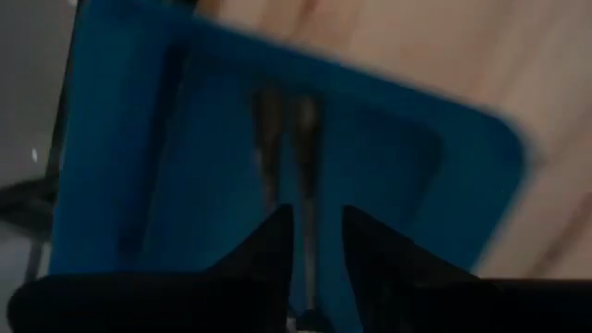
the spot at (271, 228) vs the spot at (340, 173) nearer: the spot at (271, 228)
distance from camera to the spot at (156, 199): 215 mm
greater camera distance (the spot at (286, 39), the spot at (131, 263)): the spot at (131, 263)
camera range to the spot at (385, 25): 159 mm
camera-to-spot at (507, 19) distance: 145 mm
the spot at (156, 199) to the spot at (340, 173) straight line: 134 mm
the spot at (385, 25) → the spot at (286, 39) length: 55 mm
